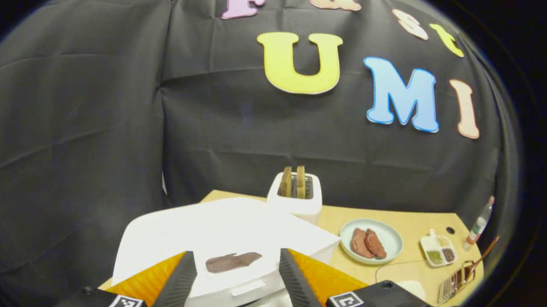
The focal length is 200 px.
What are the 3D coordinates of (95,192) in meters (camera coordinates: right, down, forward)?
(-0.685, 0.160, 0.488)

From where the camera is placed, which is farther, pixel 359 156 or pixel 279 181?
pixel 359 156

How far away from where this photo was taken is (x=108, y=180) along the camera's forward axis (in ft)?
1.83

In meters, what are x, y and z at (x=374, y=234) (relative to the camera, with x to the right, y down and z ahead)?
(0.320, 0.257, 0.471)

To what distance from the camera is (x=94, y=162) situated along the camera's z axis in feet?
1.61

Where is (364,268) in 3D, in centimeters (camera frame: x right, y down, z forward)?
(25.5, 31.5, 36.7)

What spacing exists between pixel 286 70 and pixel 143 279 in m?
0.78

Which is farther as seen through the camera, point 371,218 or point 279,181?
point 371,218

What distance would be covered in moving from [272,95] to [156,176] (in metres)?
0.71

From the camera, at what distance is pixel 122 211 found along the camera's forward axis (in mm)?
612

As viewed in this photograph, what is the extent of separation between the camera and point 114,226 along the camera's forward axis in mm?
559

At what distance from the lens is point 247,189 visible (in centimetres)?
84.4

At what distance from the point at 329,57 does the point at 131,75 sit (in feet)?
2.76

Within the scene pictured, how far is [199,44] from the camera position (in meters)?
0.73

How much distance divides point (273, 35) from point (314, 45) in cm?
17.2

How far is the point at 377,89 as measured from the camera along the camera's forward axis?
2.039 ft

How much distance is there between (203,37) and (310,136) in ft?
2.35

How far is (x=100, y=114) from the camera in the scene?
0.51 meters

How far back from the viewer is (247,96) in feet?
2.44

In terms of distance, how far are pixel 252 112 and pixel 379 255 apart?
715 millimetres

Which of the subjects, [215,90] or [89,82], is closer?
[89,82]
